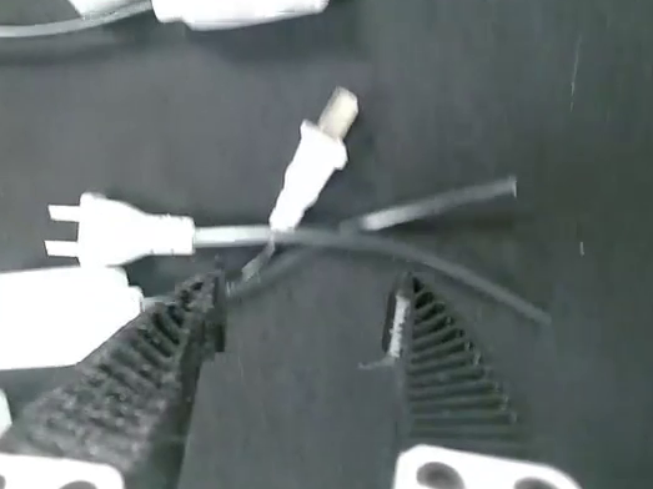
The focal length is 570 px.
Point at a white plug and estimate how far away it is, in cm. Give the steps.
Position in the image: (119, 232)
Edge pixels: (120, 202), (120, 265)
Apparent size = 265 − 202 = 63 px
True size ≈ 2.2 cm
Depth = focal length × true size ÷ apparent size = 570 × 2.2 ÷ 63 = 19.9 cm
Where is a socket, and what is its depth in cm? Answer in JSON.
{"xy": [50, 317], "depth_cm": 18.9}
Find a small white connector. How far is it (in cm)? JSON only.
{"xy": [314, 154], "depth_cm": 18.3}
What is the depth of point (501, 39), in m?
0.191
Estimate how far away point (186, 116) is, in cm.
20.3
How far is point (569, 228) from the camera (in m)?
0.191
